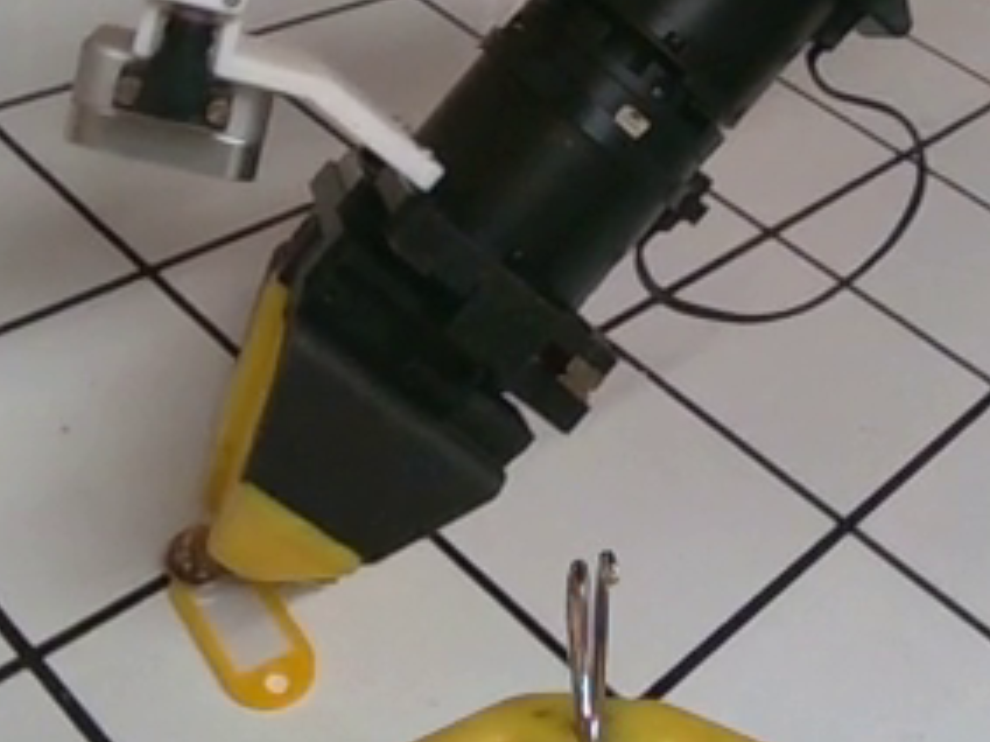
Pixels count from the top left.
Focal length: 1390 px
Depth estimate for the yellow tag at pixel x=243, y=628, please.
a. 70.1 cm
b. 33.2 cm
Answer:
b
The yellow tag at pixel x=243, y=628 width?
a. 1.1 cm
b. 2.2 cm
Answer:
b
